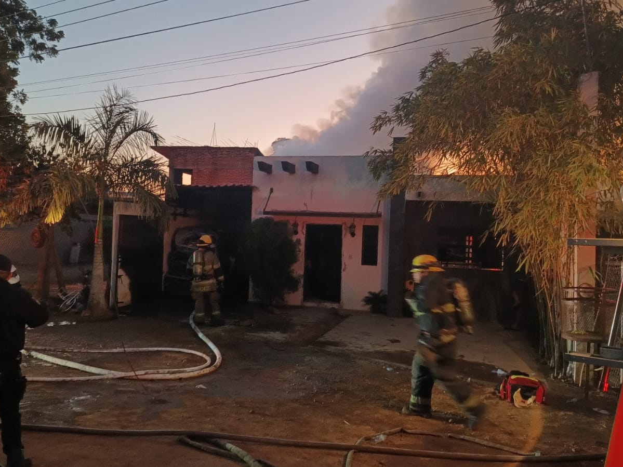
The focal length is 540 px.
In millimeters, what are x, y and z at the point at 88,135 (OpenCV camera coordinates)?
(-4373, -1921, 10417)

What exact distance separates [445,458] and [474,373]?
342cm

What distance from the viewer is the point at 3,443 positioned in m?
3.59

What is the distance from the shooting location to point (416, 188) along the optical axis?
31.1 ft

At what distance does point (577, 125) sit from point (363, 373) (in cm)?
422

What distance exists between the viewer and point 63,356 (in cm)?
771

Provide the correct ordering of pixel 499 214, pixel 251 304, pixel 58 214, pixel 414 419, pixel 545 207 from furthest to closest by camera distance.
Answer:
pixel 251 304 → pixel 58 214 → pixel 499 214 → pixel 545 207 → pixel 414 419

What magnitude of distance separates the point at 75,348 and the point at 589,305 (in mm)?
7335

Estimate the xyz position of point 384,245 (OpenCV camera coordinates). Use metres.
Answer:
(1.75, 0.30, 12.85)

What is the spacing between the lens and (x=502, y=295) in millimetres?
12108

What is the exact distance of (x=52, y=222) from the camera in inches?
399

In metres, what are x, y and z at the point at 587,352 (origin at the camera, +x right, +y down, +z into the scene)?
(3.53, 1.52, 6.90)

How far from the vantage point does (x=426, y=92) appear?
9079mm

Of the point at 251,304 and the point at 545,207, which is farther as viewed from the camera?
the point at 251,304

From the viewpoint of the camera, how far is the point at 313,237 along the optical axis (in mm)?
13760

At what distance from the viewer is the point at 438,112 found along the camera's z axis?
829cm

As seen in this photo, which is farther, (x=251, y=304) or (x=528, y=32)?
(x=251, y=304)

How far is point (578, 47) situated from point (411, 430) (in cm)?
576

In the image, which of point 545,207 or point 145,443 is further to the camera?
point 545,207

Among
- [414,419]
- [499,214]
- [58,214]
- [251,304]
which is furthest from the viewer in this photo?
[251,304]

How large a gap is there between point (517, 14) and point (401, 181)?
3070 mm

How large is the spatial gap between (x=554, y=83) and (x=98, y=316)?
9.00 metres

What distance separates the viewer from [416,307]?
547cm
